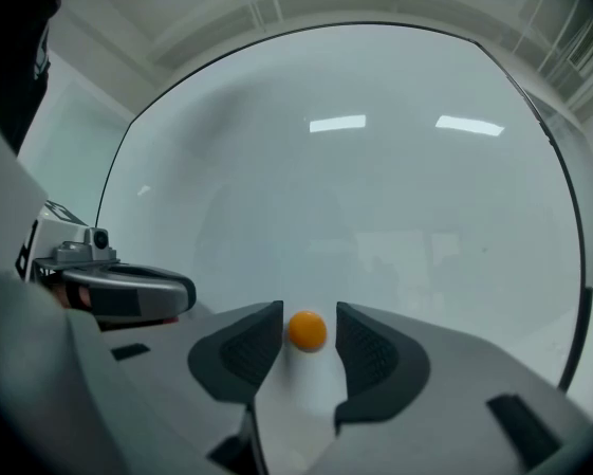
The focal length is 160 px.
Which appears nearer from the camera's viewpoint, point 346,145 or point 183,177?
point 346,145

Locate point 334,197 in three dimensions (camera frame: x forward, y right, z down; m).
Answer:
(0.143, 0.035, -0.037)

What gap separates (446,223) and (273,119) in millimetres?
228

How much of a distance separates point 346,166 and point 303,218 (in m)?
0.067

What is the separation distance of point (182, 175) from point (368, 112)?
27.4 centimetres

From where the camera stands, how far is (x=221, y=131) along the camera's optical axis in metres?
0.196

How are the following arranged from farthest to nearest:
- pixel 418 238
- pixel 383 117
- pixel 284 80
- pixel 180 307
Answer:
pixel 284 80 > pixel 383 117 > pixel 418 238 > pixel 180 307

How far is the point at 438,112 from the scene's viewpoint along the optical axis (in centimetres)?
12.2

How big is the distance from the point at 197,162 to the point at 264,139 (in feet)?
0.373

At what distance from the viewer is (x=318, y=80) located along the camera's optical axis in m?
0.164

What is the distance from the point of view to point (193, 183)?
0.646 ft

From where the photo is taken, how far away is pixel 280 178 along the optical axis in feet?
0.525

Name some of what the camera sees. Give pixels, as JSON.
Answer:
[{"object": "small round orange magnet", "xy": [307, 331]}]

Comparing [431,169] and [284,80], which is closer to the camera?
[431,169]

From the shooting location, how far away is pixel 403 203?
4.98 inches

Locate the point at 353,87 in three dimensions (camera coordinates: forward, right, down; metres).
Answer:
(0.152, 0.074, -0.199)

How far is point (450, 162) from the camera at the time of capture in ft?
0.376

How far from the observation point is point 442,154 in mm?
118
